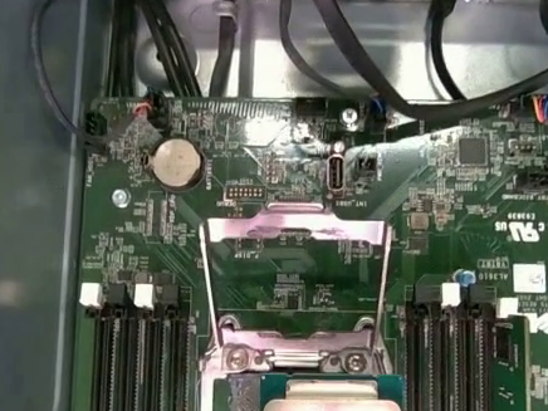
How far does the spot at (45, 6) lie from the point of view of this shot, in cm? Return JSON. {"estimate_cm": 18.5}
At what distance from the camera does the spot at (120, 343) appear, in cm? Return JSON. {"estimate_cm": 19.8}
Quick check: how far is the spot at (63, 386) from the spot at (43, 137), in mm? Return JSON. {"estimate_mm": 96}
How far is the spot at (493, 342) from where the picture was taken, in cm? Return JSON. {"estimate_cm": 18.4}
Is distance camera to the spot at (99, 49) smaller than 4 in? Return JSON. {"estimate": false}
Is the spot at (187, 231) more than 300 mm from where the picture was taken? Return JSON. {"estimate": false}
